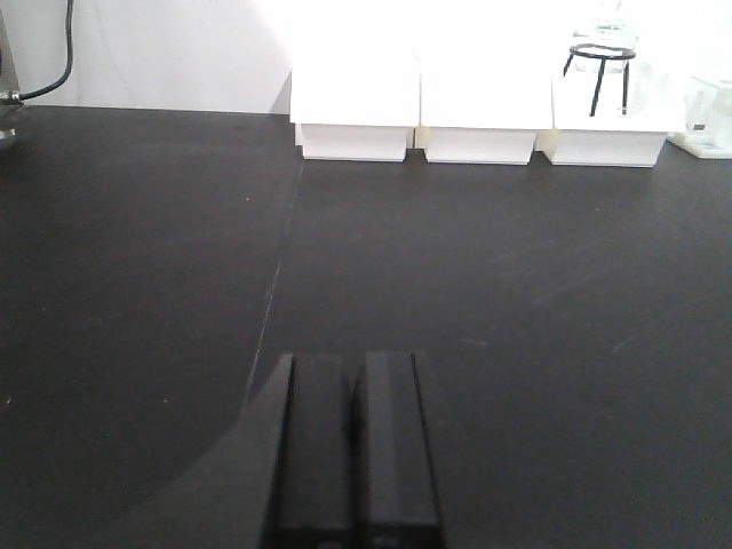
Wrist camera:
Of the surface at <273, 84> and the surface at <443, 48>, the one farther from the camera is the surface at <273, 84>.
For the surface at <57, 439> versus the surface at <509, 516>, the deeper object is the surface at <57, 439>.
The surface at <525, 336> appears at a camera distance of 39.5 centimetres.
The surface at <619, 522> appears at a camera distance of 26.9 centimetres.
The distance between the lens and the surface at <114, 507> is 26.9 centimetres.
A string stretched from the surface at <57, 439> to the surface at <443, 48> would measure 59.3 centimetres.
